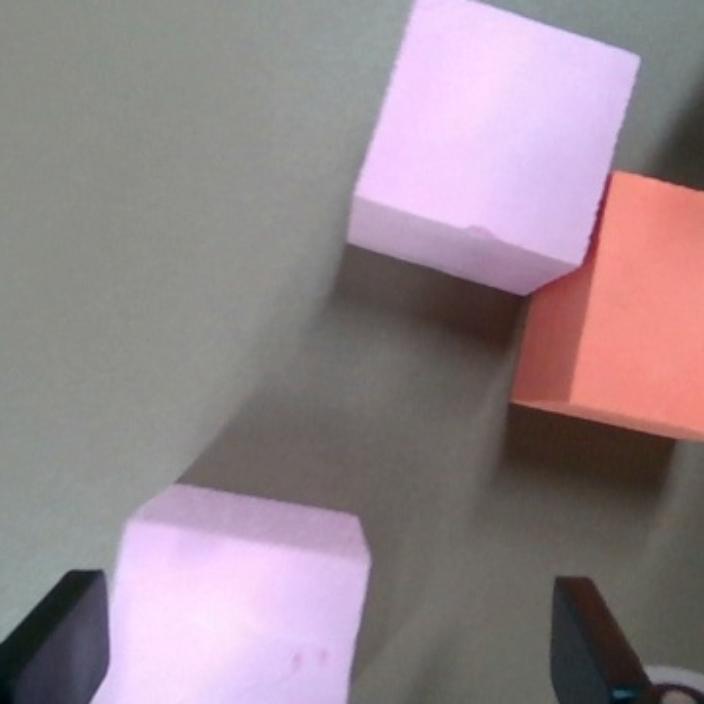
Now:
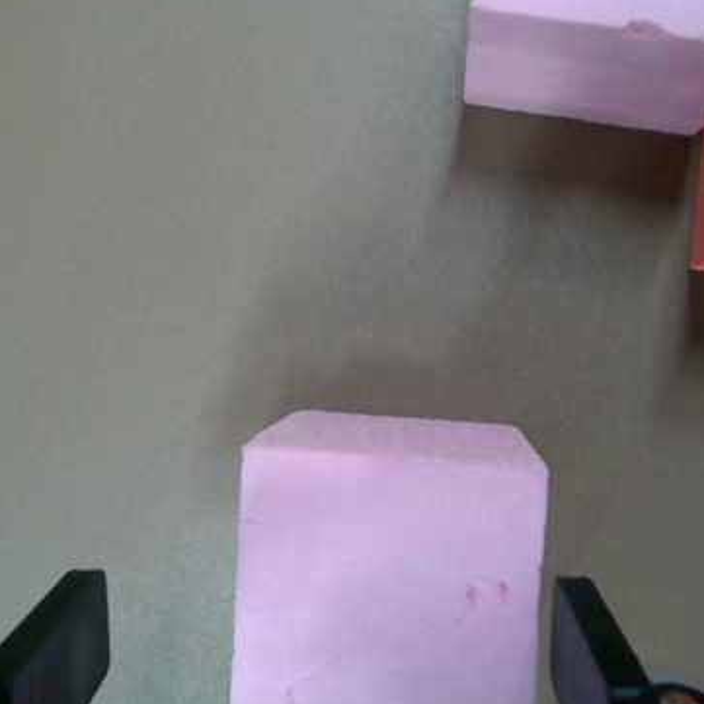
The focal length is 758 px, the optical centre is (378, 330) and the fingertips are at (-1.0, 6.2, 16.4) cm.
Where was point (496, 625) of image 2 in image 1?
[315, 684]
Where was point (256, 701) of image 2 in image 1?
out of view
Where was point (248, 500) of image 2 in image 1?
[124, 565]
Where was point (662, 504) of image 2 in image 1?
[466, 591]
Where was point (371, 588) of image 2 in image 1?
[217, 646]
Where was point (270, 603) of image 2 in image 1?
[130, 653]
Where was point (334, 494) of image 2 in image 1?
[196, 565]
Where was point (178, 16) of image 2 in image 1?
[117, 128]
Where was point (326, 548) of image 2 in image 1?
[184, 611]
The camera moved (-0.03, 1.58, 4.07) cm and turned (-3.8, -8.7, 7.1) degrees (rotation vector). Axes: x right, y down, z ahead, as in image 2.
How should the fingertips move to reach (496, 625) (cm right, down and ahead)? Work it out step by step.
Match in image 1: (315, 684)
Lens distortion: small
Corrected for the turn = (315, 684) rotated by (3.8, 8.7, -7.1) degrees = (470, 623)
Shift in x = 470 − 496 = -26 px
Pixels from centre = 470 − 378 = 92 px
Depth = (focal length × move right − pixels from centre × move ahead) ÷ shift = (758 × (-0.03) − 92 × 4.07) ÷ (-26) = (-22.74 − 374.44) ÷ (-26) = -397.18 ÷ (-26) = 15.3 cm
Right of the camera = (x − centre x) × depth ÷ focal length = (496 − 378) × 15.3 ÷ 758 = 2.4 cm
Down from the camera = (y − centre y) × depth ÷ focal length = (625 − 330) × 15.3 ÷ 758 = 6.0 cm
Offset = (right, down, depth) − fingertips = (2.4, 6.0, 15.3) − (-1.0, 6.2, 16.4) = (3.4, -0.2, -1.1) cm
Between the fingers? maybe
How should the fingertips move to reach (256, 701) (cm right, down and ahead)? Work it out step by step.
Match in image 1: out of view, so can't triangulate
Depth ≈ 14.8 cm
Right of the camera = (x − centre x) × depth ÷ focal length = (256 − 378) × 14.8 ÷ 758 = -2.4 cm
Down from the camera = (y − centre y) × depth ÷ focal length = (701 − 330) × 14.8 ÷ 758 = 7.2 cm
Offset = (right, down, depth) − fingertips = (-2.4, 7.2, 14.8) − (-1.0, 6.2, 16.4) = (-1.4, 1.0, -1.6) cm
Between the fingers? yes
